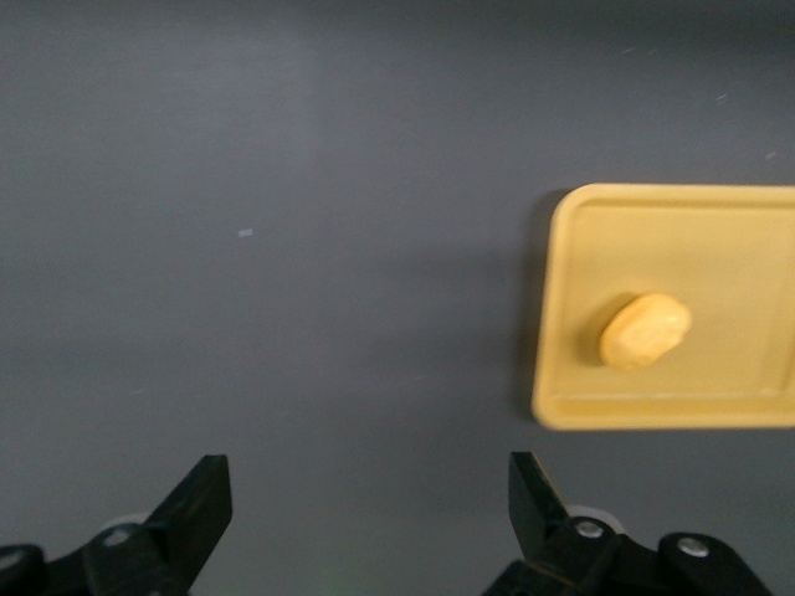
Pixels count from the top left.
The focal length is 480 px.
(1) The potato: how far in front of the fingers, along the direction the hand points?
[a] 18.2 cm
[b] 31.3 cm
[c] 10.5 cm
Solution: [b]
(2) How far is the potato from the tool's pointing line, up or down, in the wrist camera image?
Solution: up: 0.9 cm
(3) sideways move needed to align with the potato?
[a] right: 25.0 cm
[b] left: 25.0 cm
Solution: [a]
